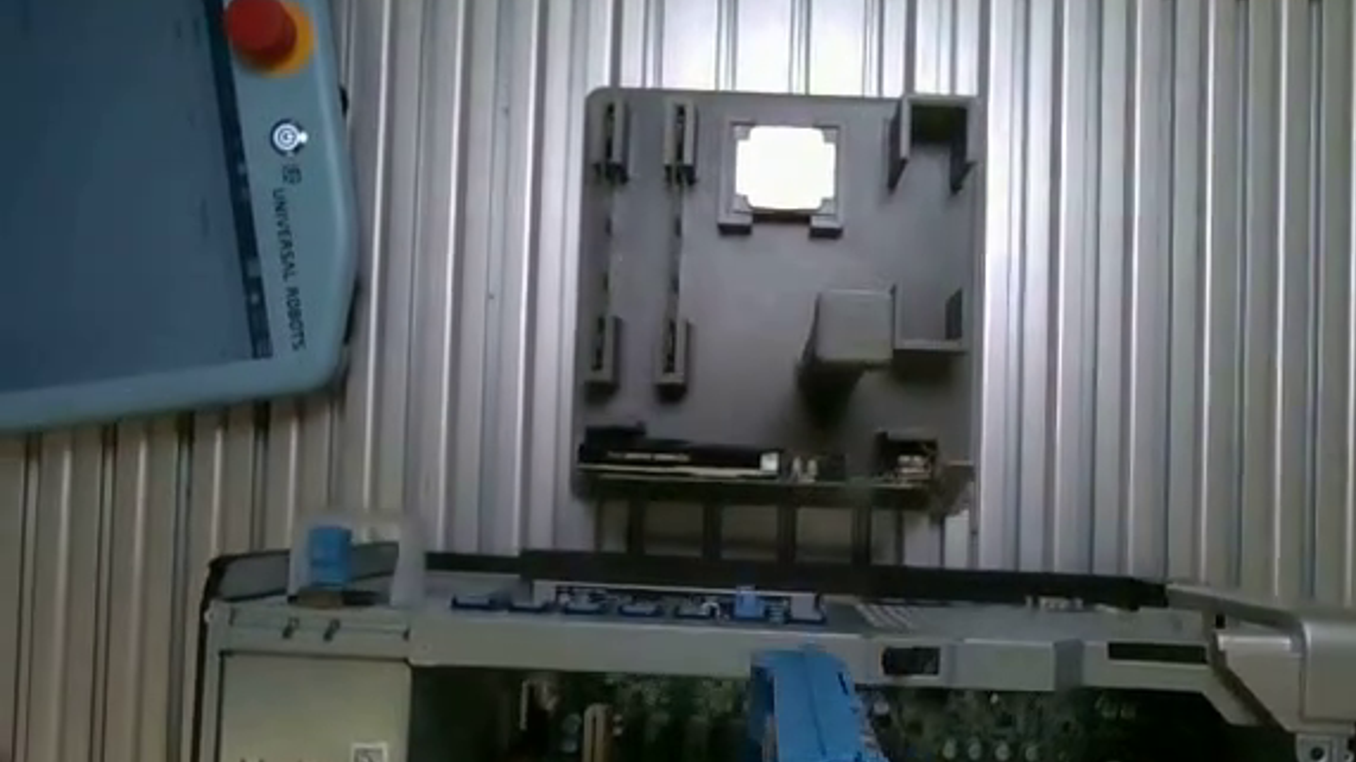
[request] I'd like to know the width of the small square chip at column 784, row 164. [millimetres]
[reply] 50 millimetres
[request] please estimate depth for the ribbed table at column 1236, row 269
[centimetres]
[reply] 49.8 centimetres
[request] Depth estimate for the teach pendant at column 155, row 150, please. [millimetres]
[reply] 461 millimetres
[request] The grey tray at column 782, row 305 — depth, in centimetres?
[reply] 48.1 centimetres
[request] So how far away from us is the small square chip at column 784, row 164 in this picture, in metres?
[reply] 0.471 metres
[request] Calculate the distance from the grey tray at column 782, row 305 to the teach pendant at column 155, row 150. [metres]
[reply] 0.322 metres
